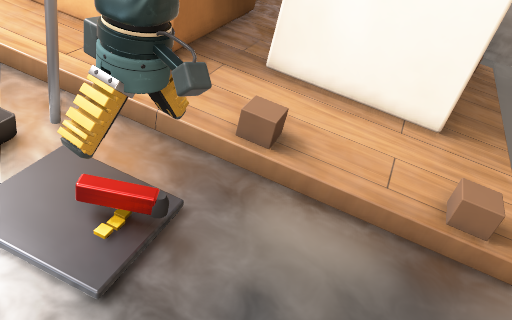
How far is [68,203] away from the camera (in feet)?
1.796

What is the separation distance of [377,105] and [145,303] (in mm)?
611

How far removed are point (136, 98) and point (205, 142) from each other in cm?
13.8

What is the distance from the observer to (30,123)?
67.9 cm

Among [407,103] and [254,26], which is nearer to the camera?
[407,103]

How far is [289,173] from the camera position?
2.220ft

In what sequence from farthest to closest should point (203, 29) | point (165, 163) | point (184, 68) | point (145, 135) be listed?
point (203, 29), point (145, 135), point (165, 163), point (184, 68)

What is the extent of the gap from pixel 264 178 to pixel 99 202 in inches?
10.41

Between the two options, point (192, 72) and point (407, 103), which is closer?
point (192, 72)

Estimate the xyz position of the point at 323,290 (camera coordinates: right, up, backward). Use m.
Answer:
(0.083, -0.160, -0.545)

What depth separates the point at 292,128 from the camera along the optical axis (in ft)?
2.512

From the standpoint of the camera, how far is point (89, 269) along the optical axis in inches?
18.82

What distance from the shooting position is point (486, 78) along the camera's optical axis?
1230 millimetres

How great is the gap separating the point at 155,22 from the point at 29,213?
29.0 centimetres

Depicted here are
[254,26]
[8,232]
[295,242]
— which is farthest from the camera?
[254,26]

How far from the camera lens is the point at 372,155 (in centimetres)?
75.3

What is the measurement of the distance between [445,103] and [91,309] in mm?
702

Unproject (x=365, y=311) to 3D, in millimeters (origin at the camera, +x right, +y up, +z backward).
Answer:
(131, -181, -533)

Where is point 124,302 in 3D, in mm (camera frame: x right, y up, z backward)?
(-139, -150, -470)

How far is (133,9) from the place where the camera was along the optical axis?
0.367 m

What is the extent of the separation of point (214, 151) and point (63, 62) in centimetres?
31.5

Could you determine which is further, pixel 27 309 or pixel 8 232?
pixel 8 232

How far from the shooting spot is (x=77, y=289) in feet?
1.543
